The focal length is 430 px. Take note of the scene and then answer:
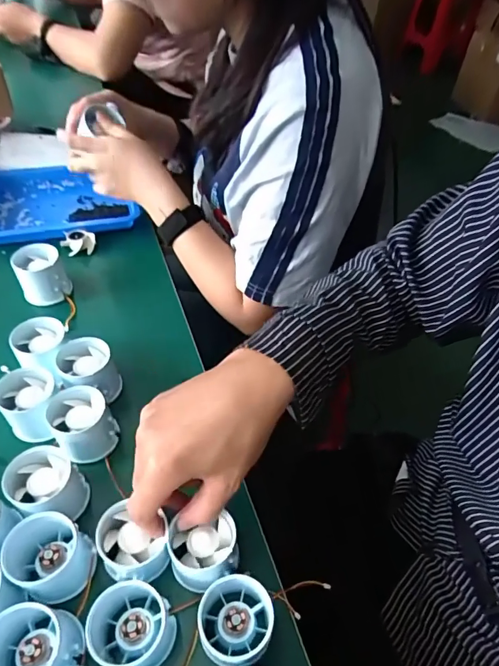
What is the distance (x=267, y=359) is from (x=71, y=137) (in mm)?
410

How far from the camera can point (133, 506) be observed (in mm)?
293

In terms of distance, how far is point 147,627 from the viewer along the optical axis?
0.298 meters

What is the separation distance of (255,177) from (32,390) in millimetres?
315

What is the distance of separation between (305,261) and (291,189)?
0.277 feet

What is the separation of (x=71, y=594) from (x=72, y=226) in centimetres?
47.0

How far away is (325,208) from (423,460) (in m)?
0.354

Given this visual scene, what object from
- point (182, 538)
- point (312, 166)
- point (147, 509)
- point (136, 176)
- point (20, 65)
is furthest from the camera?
point (20, 65)

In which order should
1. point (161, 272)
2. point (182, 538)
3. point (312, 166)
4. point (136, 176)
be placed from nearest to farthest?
1. point (182, 538)
2. point (312, 166)
3. point (136, 176)
4. point (161, 272)

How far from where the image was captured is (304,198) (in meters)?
0.471

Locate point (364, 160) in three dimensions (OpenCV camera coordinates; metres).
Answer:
(0.133, -0.197, 0.510)

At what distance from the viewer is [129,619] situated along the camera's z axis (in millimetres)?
292

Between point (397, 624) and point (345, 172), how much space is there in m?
0.508

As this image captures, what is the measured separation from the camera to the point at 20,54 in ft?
3.488

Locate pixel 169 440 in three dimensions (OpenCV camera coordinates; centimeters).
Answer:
(-5.1, 7.0, 27.5)

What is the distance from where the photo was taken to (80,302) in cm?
56.0

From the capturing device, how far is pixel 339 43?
0.458m

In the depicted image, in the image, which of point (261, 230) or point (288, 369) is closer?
point (288, 369)

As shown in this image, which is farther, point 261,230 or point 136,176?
point 136,176

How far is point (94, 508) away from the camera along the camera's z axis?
38.8cm

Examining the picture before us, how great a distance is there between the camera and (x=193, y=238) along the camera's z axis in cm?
55.4

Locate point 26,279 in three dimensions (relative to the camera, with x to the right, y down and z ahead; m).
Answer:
(-0.259, -0.061, 0.521)

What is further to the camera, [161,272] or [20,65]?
[20,65]
